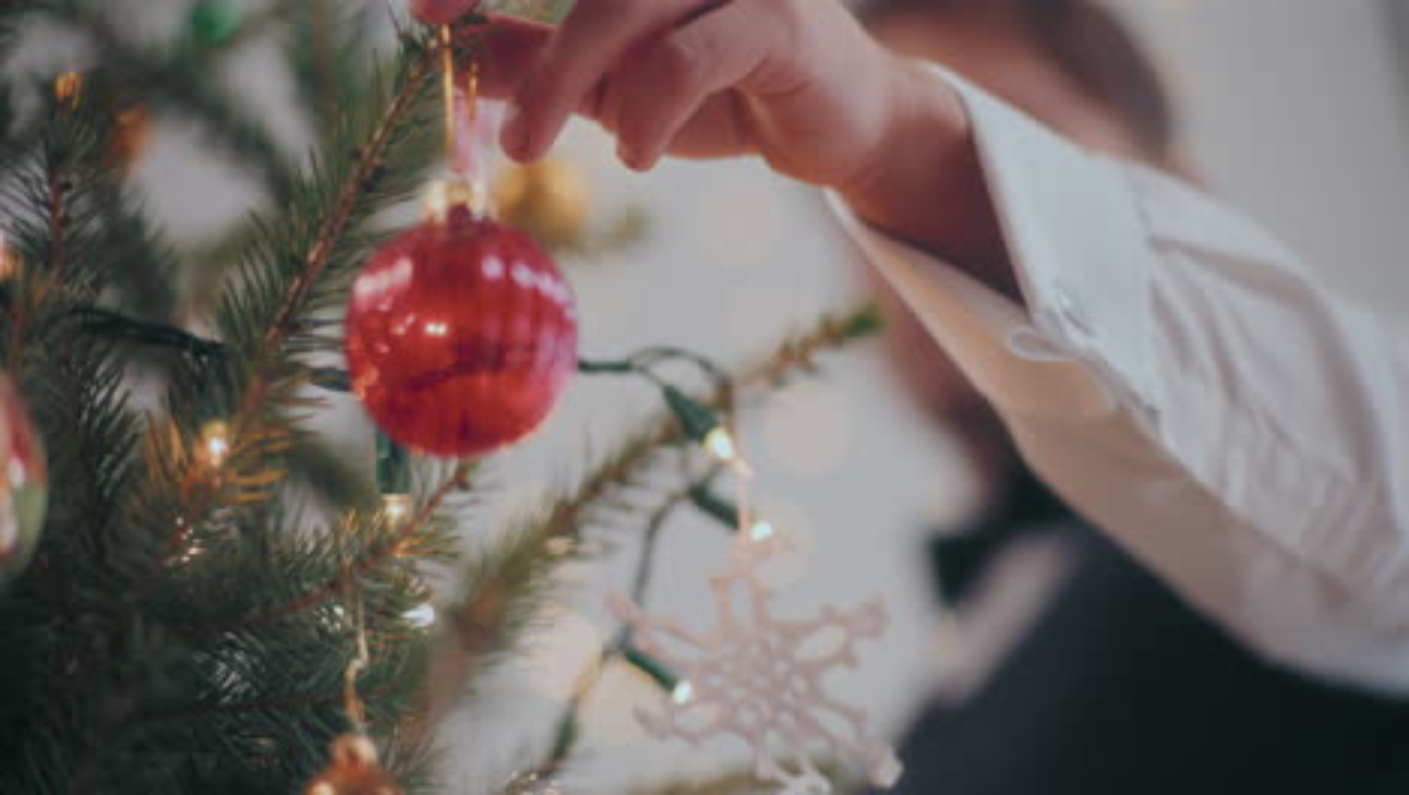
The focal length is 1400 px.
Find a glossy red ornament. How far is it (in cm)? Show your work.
Position in the image: (462, 335)
Endpoints: (438, 453), (480, 218)
Size in pixels = sqrt((480 - 438)**2 + (453 - 218)**2) = 239 px
Actual size ~ 5.6 cm
Depth = focal length * actual size / size in pixels = 1400 * 5.6 / 239 = 32.8 cm
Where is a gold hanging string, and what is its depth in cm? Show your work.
Position in the image: (447, 88)
Endpoints: (444, 25), (453, 161)
Size in pixels = sqrt((453 - 444)**2 + (161 - 25)**2) = 136 px
Actual size ~ 3.3 cm
Depth = focal length * actual size / size in pixels = 1400 * 3.3 / 136 = 34.0 cm
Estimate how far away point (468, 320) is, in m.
0.324
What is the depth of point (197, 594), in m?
0.324
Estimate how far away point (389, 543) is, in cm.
33.6
